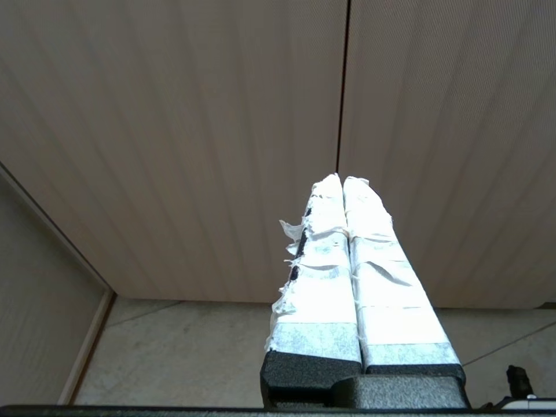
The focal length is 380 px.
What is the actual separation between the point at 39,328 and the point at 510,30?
0.753 m

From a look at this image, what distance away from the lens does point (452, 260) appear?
0.581m

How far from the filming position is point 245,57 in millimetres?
344

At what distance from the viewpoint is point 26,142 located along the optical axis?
0.463m

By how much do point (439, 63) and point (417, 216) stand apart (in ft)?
0.755

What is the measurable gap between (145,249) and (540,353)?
2.499ft

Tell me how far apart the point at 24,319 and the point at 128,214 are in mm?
247

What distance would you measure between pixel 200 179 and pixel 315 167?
14.5cm

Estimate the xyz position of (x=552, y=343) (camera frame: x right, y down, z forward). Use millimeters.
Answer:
(550, 270, 698)

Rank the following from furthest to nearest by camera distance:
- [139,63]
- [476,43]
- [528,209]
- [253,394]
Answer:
[253,394]
[528,209]
[139,63]
[476,43]

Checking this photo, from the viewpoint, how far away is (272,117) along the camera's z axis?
0.394 m

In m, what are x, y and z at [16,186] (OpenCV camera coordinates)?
(-0.357, -0.030, 0.550)

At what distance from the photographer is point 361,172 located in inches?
17.42

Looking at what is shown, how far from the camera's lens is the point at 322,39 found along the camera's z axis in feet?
1.057

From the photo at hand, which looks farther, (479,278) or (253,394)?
(253,394)

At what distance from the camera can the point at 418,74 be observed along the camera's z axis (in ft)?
1.112

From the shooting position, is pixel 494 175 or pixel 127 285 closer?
pixel 494 175

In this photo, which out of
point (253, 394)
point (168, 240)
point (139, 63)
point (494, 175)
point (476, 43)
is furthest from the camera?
point (253, 394)

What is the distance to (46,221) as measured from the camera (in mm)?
615

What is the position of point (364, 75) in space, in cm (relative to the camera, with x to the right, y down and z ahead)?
(8.1, -12.3, 34.6)

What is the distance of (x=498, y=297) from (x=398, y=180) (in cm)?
40.3

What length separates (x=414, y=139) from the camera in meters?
0.399

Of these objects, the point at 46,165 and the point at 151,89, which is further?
the point at 46,165
